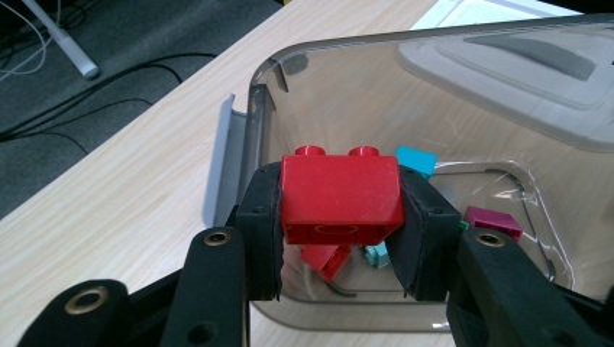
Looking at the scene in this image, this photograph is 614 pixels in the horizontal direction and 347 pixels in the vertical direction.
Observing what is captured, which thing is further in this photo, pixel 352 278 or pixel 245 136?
pixel 352 278

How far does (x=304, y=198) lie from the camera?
0.301 feet

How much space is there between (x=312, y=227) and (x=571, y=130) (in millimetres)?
311

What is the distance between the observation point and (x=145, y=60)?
1428 mm

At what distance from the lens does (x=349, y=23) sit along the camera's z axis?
405 mm

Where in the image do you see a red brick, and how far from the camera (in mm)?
(341, 198), 92 mm

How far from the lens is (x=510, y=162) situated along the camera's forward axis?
280 millimetres

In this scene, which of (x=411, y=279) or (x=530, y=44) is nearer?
(x=411, y=279)

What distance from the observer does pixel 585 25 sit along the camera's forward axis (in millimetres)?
177

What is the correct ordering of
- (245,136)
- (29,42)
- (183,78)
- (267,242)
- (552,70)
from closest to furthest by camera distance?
(267,242) < (245,136) < (552,70) < (183,78) < (29,42)

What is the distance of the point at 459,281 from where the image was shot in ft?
0.236

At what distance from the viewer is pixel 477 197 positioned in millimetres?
269

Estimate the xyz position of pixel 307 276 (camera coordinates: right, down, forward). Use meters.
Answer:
(0.001, 0.082, 0.250)

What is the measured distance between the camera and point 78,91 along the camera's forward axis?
137.1 centimetres

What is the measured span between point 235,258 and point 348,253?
19.8 centimetres

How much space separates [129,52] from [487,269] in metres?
1.758

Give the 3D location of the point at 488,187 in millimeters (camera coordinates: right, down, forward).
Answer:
(158, 12, 272)

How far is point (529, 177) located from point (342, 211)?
26.0cm
